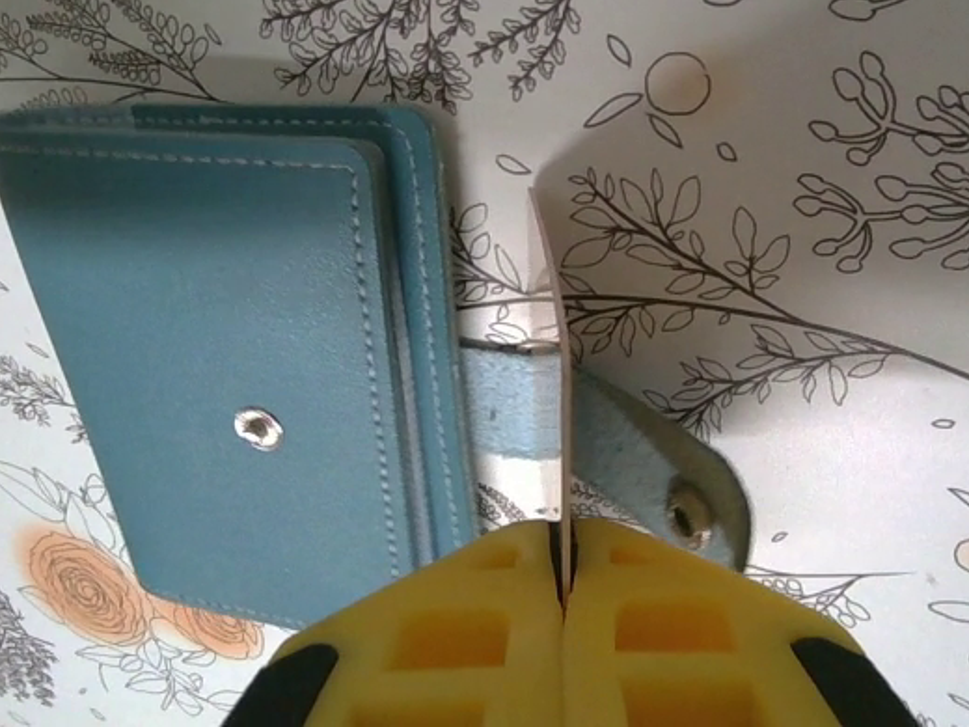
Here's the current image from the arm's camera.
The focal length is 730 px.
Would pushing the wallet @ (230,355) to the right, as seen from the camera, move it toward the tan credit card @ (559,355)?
Yes.
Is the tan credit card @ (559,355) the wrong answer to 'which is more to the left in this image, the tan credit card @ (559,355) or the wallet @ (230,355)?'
Yes.
